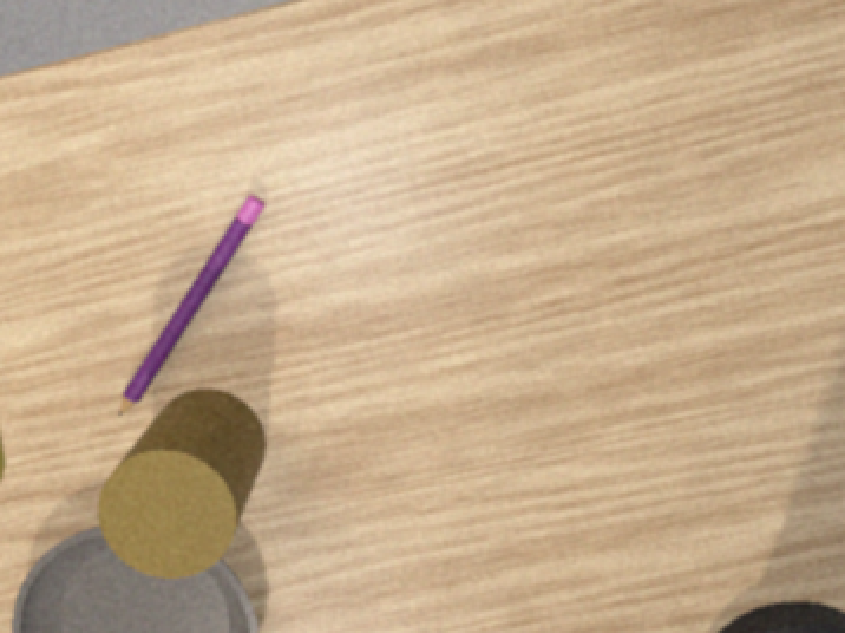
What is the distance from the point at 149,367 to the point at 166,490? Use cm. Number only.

6.7

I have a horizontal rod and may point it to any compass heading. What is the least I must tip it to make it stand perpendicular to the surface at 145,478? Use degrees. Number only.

90

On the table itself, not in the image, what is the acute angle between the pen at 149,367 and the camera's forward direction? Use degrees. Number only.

37

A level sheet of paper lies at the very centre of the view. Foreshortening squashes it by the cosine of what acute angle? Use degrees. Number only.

15

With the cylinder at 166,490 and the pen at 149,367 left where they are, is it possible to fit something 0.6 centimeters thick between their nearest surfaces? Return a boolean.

True

